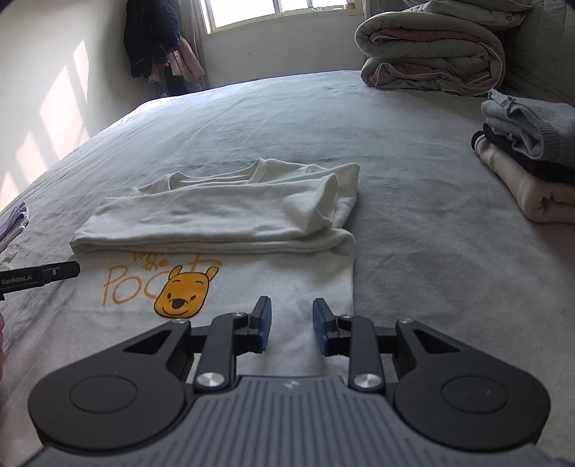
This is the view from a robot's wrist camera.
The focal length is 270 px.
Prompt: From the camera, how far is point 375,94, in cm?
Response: 64.7 cm or so.

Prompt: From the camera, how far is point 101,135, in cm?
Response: 109.8 cm or so.

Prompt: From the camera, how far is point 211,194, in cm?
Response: 30.4 cm or so.

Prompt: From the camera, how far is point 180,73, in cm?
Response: 202.0 cm or so.

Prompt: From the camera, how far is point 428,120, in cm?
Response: 43.8 cm or so.

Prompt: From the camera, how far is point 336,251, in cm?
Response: 21.6 cm or so.

